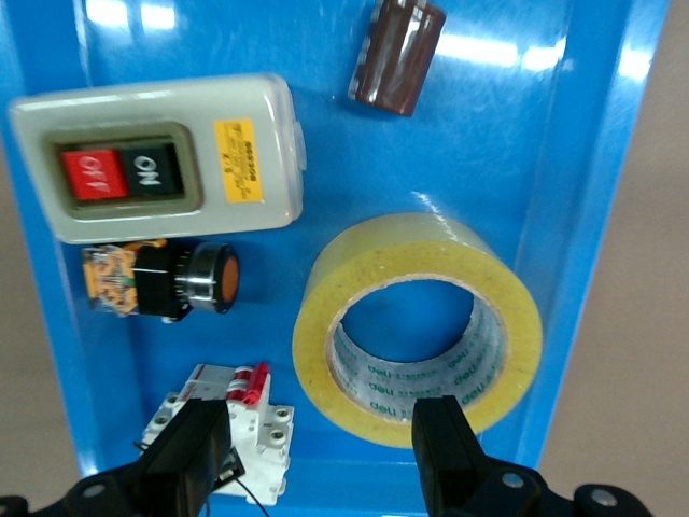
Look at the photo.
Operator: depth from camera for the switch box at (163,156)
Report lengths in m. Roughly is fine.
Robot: About 0.15 meters from the camera.
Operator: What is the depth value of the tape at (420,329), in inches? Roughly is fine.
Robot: 9 inches.
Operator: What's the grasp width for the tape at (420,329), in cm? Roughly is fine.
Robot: About 12 centimeters, judging by the image.
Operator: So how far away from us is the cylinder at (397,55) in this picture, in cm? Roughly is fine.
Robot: 17 centimeters from the camera.
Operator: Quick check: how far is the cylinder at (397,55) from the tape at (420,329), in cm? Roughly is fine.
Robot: Straight line: 14 centimeters.
